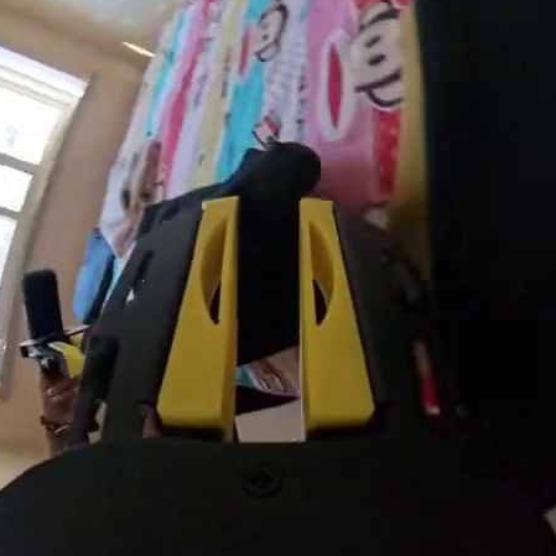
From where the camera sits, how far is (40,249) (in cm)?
159.5

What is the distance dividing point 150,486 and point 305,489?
2.4cm

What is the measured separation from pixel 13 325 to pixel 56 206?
27.37 inches

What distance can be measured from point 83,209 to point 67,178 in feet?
0.68

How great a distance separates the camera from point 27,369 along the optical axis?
1.57 meters

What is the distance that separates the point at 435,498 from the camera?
48 millimetres

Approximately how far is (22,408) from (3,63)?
6.894 feet

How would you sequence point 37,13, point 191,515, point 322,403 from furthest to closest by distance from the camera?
point 37,13
point 322,403
point 191,515

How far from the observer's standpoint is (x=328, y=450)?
55 millimetres

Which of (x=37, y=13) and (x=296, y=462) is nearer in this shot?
(x=296, y=462)

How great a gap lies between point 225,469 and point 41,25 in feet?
8.70

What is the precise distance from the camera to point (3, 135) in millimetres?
1632

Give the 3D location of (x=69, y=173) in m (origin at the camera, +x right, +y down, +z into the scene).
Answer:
(-1.174, -0.547, 1.675)

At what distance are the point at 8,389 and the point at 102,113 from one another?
1.68 metres

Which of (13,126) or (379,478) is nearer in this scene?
(379,478)

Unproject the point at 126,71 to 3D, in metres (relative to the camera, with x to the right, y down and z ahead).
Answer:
(-0.985, -1.302, 1.838)

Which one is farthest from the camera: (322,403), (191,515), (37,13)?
(37,13)

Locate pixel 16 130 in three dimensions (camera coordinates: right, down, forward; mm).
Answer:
(-1670, -866, 1683)

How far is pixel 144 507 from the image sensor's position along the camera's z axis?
0.05 meters

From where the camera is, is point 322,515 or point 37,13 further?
point 37,13

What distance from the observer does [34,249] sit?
1580 millimetres

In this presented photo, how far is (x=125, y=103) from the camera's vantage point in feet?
6.01

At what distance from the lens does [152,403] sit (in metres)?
0.07
